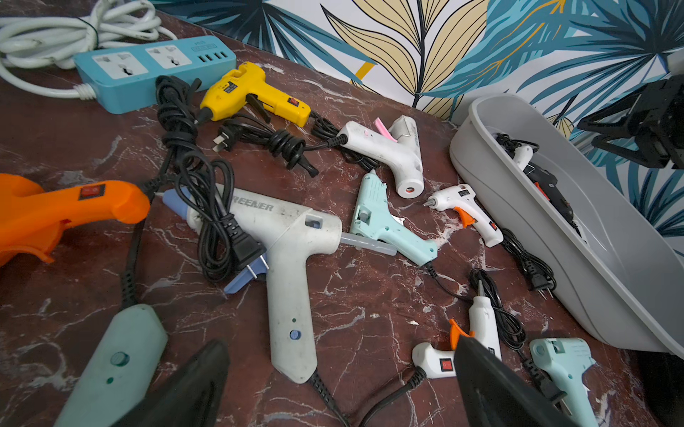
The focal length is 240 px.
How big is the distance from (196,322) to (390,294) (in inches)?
7.64

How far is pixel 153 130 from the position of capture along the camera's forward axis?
0.850ft

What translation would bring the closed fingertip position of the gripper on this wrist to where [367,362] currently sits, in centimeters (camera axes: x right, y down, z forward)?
(2.6, 8.6, 13.8)

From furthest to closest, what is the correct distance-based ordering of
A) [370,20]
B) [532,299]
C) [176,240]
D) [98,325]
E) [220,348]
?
[370,20] → [532,299] → [176,240] → [98,325] → [220,348]

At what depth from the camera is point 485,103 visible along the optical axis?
0.470 metres

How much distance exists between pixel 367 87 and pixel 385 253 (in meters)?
0.366

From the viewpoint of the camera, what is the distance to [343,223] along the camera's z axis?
301mm

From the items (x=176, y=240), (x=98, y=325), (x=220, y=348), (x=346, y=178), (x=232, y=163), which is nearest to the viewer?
(x=220, y=348)

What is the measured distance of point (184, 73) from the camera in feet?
0.909

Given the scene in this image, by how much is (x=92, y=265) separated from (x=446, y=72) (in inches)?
24.11

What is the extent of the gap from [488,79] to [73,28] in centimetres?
67.1

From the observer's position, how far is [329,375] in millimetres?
214

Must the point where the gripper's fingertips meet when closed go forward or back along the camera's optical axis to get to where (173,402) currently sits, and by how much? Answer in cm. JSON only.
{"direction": "back", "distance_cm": 2.9}

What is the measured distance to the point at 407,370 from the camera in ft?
0.802

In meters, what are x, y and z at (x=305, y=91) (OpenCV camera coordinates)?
(-0.059, -0.188, 0.399)

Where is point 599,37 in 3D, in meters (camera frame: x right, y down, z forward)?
(0.515, -0.327, 0.477)

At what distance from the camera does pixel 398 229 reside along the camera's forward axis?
0.297 metres

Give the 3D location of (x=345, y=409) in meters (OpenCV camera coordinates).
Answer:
(0.004, 0.160, 0.207)

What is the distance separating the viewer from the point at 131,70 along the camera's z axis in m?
0.248

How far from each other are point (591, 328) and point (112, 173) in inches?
25.51

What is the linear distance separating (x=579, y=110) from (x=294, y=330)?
850 mm

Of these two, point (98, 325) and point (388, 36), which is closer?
point (98, 325)

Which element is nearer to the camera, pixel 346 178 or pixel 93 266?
pixel 93 266

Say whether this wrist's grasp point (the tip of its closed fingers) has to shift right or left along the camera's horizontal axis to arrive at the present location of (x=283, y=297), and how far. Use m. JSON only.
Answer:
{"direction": "left", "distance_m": 0.049}

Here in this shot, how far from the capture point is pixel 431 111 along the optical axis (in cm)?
58.0

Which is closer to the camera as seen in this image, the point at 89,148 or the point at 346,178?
the point at 89,148

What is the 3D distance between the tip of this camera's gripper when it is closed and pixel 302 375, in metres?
0.115
